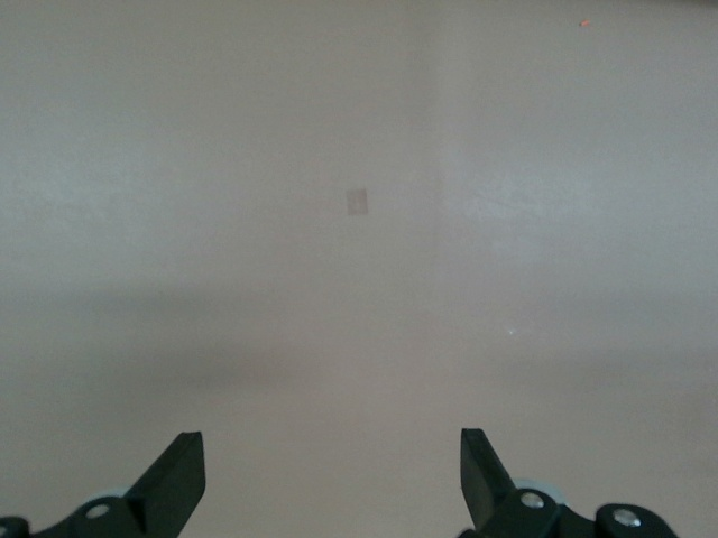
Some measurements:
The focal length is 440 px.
Q: What is the distance between the spot at <438, 49> and the spot at <554, 359>, measured point to point?
Options: 40.1 centimeters | 21.1 centimeters | 145.2 centimeters | 76.4 centimeters
A: 40.1 centimeters
Q: distance the spot at <401, 36> and the spot at <296, 389>
Options: 43.7 centimeters | 61.4 centimeters
A: 43.7 centimeters
Q: Give the depth of the spot at <265, 415> relative to the camera.
Options: 87.2 centimeters | 143.2 centimeters | 235.2 centimeters | 53.1 centimeters
A: 53.1 centimeters
Q: Range to the spot at <554, 359>?
Options: 87.9 centimeters | 54.2 centimeters
A: 54.2 centimeters
Q: How far does the camera sit from the spot at <296, 389>?
Options: 26.6 centimeters | 105.6 centimeters | 53.0 centimeters
A: 53.0 centimeters
Q: camera to the spot at <401, 36> distance pls
Options: 240.6 centimeters | 50.2 centimeters | 110.0 centimeters
A: 50.2 centimeters
Q: Estimate, in the real 3D scene, the distance from the spot at <265, 415> to the spot at <577, 289>.
Options: 16.4 centimeters | 26.1 centimeters | 41.5 centimeters
A: 41.5 centimeters
Q: I need to know if the spot at <438, 49> is closer than 23 centimeters to the camera.
Options: Yes | No
A: No
